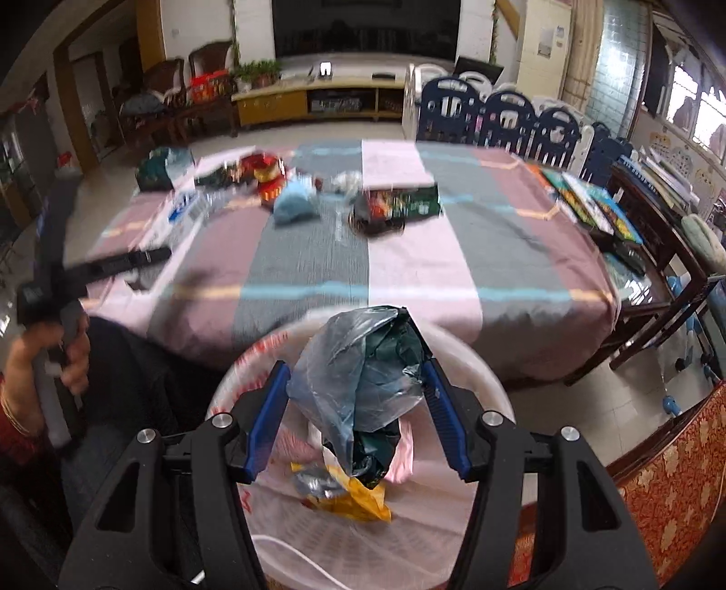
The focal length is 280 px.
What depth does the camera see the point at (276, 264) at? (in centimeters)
35.3
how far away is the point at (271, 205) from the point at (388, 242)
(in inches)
8.2
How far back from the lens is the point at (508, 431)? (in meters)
0.065
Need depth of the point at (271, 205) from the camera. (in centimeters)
43.3
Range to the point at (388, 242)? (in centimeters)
37.8
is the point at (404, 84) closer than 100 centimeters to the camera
nope
